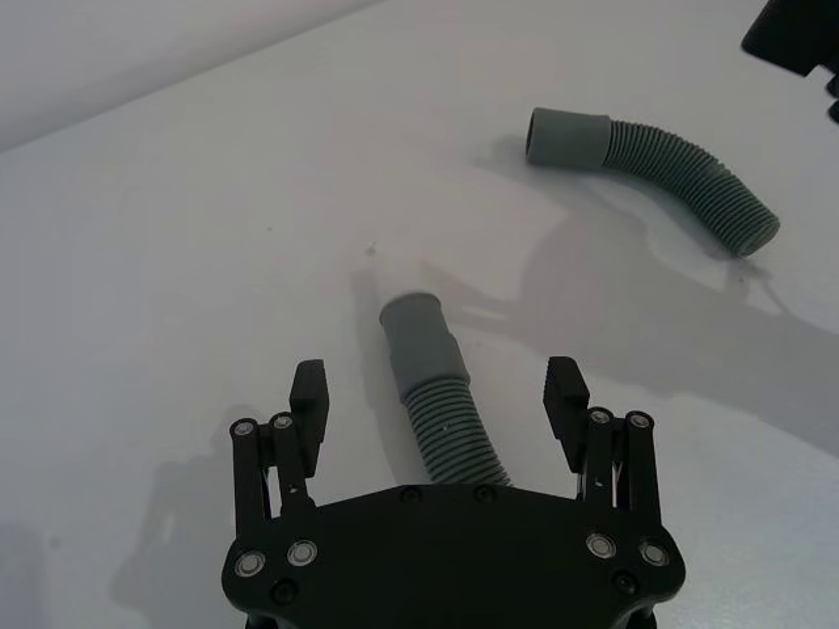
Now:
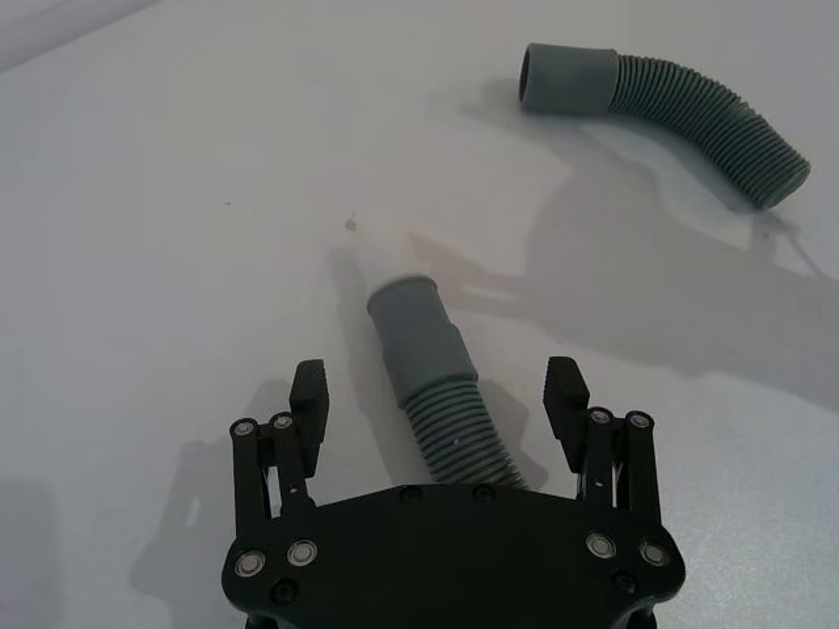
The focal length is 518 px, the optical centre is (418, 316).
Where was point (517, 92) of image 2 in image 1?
[524, 148]
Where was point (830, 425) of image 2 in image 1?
[790, 447]
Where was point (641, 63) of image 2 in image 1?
[631, 128]
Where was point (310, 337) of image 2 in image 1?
[329, 341]
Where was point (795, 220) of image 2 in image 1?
[768, 268]
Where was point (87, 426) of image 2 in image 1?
[136, 401]
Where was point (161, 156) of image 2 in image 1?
[216, 187]
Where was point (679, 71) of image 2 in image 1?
[664, 135]
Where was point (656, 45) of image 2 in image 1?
[651, 113]
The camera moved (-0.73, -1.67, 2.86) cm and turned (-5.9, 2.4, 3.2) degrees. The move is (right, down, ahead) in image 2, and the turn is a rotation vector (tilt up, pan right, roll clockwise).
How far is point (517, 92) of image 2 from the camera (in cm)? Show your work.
In image 1: (524, 148)
Lens distortion: small
With the camera's turn undone = (524, 148) rotated by (5.9, -2.4, -3.2) degrees = (494, 83)
Parallax in x = 494 - 517 = -23 px
Pixels from centre = 494 - 418 = 76 px
Depth = (focal length · move right - pixels from centre · move ahead) / parallax = (518 · (-0.73) - 76 · 2.86) / (-23) = (-378.14 - 217.36) / (-23) = -595.5 / (-23) = 25.9 cm
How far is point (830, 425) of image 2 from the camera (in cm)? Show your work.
In image 1: (790, 447)
Lens distortion: small
With the camera's turn undone = (790, 447) rotated by (5.9, -2.4, -3.2) degrees = (757, 369)
Parallax in x = 757 - 830 = -73 px
Pixels from centre = 757 - 418 = 339 px
Depth = (focal length · move right - pixels from centre · move ahead) / parallax = (518 · (-0.73) - 339 · 2.86) / (-73) = (-378.14 - 969.54) / (-73) = -1347.68 / (-73) = 18.5 cm
